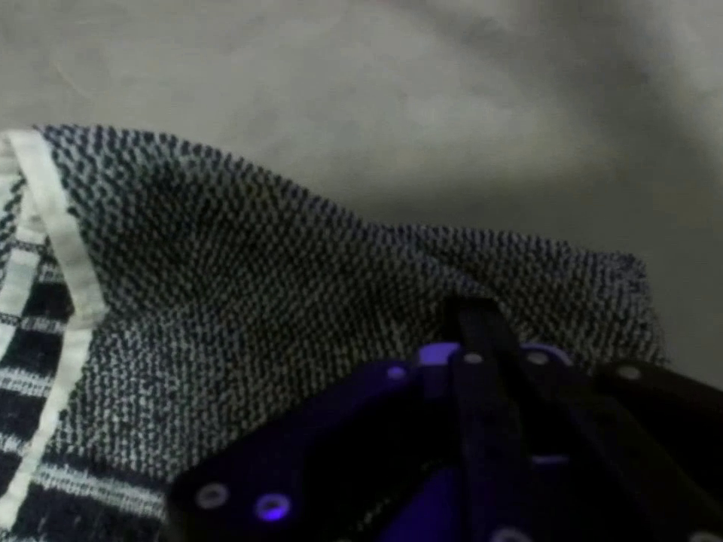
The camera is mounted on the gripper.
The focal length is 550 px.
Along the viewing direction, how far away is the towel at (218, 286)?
18.4 cm.
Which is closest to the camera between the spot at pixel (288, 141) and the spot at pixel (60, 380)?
The spot at pixel (60, 380).
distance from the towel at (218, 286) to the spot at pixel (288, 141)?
8.2 cm.
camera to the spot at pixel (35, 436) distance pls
17.9 cm.
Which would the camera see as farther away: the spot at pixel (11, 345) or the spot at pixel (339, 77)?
The spot at pixel (339, 77).
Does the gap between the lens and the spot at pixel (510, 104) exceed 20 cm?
Yes.
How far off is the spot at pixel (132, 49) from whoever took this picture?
25.9 cm.
